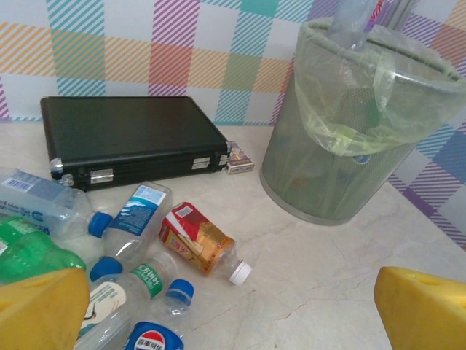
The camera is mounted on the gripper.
Tell me the sideways distance I'd have to cover to line up with the pale-green bin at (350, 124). Use a full sentence.
The off-center distance of the pale-green bin from the gripper centerline is 16.4cm to the right.

What is the separation between the fingertips and the white cap? Use a full sentence.
Distance from the claw tips to the white cap is estimated at 28.5cm.

How far should the end effector advance along its axis to be level with the pale-green bin? Use a full sentence.
Moving straight along its axis, the tool tip reaches the level of the pale-green bin after 30.6cm.

